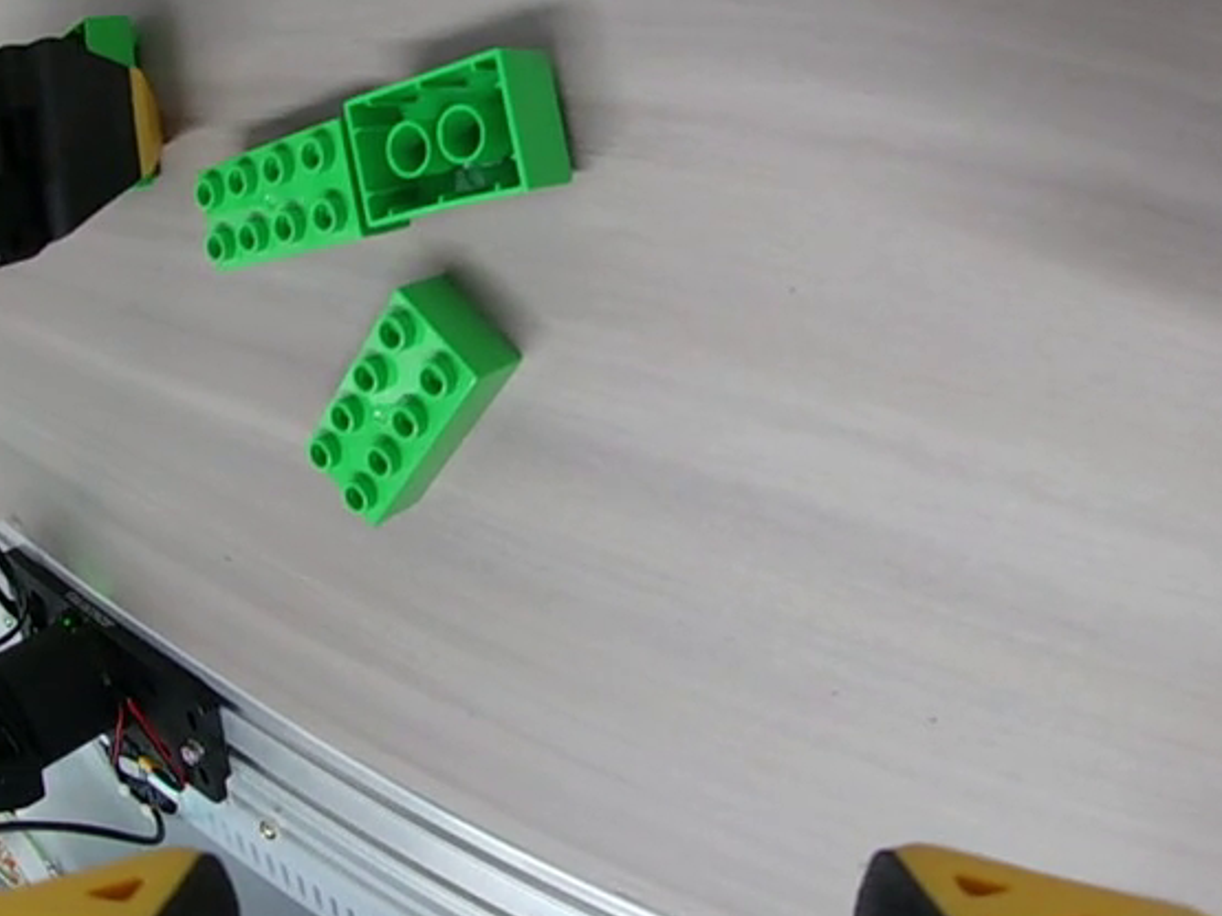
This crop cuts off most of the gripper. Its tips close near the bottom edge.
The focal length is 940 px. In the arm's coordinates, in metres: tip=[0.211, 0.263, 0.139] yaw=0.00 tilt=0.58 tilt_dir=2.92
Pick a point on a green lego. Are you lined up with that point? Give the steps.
Green lego: pixel (282, 199)
Spot straight below the gripper: (892, 500)
Error right in the picture: about -0.157 m
Error up in the picture: about 0.059 m
Picture right, in the arm's axes = (cos(yaw), sin(yaw)) = (cos(0.00), sin(0.00)) = (1.000, 0.000)
Picture up, in the arm's axes = (-sin(yaw), cos(yaw)) = (0.000, 1.000)
Move = error right * picture right + error up * picture up = -0.157 * (1.000, 0.000) + 0.059 * (0.000, 1.000) = (-0.157, 0.059) m
Target = tip + move = (0.211, 0.263) + (-0.157, 0.059) = (0.054, 0.322) m
Distance to move = sqrt((-0.157)^2 + 0.059^2) = 0.168 m
Lined up (within 0.02 m)? 0.168 >= 0.02, so no
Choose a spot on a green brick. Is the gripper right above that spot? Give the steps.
Green brick: pixel (430, 366)
Spot straight below the gripper: (892, 500)
Error right in the picture: about -0.105 m
Error up in the picture: about 0.020 m
Picture right, in the arm's axes = (cos(yaw), sin(yaw)) = (cos(0.00), sin(0.00)) = (1.000, 0.000)
Picture up, in the arm's axes = (-sin(yaw), cos(yaw)) = (0.000, 1.000)
Move = error right * picture right + error up * picture up = -0.105 * (1.000, 0.000) + 0.020 * (0.000, 1.000) = (-0.105, 0.020) m
Target = tip + move = (0.211, 0.263) + (-0.105, 0.020) = (0.106, 0.283) m
Distance to move = sqrt((-0.105)^2 + 0.020^2) = 0.107 m
Lined up (within 0.02 m)? 0.107 >= 0.02, so no
